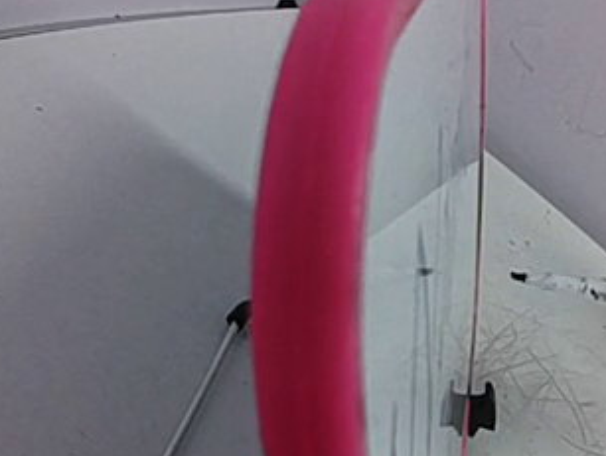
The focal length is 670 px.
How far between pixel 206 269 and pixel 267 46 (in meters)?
0.378

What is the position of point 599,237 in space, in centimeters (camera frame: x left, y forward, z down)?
(-35.2, 74.9, 0.7)

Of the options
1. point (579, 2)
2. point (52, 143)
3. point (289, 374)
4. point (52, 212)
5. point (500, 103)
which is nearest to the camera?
point (289, 374)

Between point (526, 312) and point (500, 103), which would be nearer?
point (526, 312)

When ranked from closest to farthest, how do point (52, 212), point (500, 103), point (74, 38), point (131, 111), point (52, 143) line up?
1. point (52, 212)
2. point (52, 143)
3. point (131, 111)
4. point (74, 38)
5. point (500, 103)

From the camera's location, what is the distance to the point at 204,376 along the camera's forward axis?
346 mm

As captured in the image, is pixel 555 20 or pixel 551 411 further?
pixel 555 20

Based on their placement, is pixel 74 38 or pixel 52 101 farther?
pixel 74 38

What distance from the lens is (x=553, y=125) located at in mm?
747

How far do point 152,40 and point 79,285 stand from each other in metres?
0.329

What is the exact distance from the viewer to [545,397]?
460 mm

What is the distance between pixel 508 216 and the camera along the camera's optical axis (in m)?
0.663

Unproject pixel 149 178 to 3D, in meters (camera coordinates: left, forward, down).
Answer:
(0.106, 0.454, -0.035)

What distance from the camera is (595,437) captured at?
45.0 cm

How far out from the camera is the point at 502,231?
24.76 inches

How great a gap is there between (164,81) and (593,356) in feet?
1.438

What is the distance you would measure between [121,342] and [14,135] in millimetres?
179

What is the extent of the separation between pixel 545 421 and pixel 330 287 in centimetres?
45.3

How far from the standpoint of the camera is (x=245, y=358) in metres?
0.370

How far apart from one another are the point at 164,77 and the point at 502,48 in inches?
16.20

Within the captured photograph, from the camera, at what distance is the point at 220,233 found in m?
0.441

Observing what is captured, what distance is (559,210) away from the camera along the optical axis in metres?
0.768

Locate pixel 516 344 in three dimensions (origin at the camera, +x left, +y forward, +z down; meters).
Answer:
(-0.165, 0.497, 0.089)
